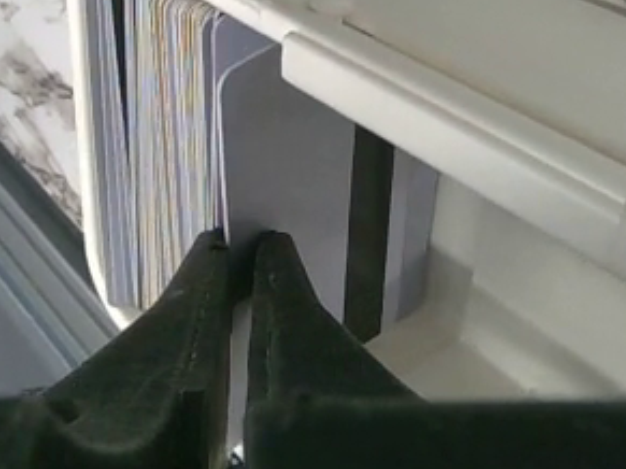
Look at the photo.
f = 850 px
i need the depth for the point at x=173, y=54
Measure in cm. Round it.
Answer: 15 centimetres
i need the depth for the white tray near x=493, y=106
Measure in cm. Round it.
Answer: 11 centimetres
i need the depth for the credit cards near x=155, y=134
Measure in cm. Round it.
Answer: 16 centimetres
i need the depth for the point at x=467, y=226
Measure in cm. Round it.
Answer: 18 centimetres
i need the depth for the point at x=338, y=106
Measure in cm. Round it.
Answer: 12 centimetres
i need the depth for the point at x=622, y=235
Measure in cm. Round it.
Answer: 9 centimetres
